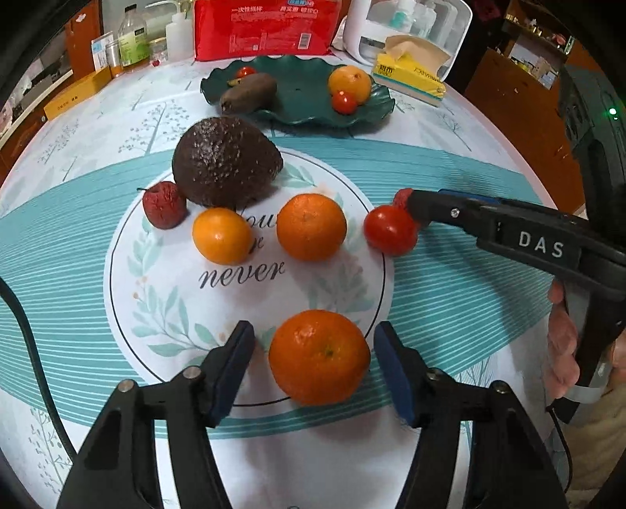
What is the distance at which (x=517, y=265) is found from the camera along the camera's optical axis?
186mm

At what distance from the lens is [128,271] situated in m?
0.126

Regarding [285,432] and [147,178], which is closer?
[285,432]

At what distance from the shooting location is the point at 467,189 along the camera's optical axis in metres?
0.221

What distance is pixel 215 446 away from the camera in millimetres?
93

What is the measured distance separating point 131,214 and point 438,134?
0.374m

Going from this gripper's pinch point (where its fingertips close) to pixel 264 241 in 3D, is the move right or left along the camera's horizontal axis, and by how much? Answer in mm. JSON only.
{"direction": "left", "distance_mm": 30}

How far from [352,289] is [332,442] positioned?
3.60 inches

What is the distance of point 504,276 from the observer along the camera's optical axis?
175 mm

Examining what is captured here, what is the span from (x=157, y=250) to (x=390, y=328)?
0.147 m

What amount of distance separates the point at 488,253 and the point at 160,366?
0.891ft

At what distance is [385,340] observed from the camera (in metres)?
0.098

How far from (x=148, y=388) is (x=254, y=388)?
0.060m

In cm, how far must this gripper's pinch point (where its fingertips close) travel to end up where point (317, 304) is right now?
1.5

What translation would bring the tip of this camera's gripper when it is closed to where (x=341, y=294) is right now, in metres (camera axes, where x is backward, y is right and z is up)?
(-0.013, 0.018, 0.017)

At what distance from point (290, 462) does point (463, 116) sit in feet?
1.906

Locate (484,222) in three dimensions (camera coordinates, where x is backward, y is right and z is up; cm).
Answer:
(-8.1, 7.3, 1.8)

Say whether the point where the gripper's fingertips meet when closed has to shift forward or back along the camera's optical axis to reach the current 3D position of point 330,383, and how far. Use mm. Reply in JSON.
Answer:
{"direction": "back", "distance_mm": 42}

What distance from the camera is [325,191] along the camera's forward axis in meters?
0.179

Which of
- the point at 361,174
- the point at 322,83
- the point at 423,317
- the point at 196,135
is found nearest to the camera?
the point at 196,135

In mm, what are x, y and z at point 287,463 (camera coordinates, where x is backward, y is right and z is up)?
(-95, -13, -104)

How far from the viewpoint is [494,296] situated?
0.163 meters

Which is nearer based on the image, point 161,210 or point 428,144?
point 161,210

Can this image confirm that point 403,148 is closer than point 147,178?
No

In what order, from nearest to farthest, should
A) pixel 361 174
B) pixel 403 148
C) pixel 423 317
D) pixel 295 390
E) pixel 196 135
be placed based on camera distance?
pixel 295 390, pixel 196 135, pixel 423 317, pixel 361 174, pixel 403 148

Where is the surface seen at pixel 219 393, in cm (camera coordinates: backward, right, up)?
(-6.7, -3.0, -4.2)

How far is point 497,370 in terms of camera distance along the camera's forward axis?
13.3 centimetres
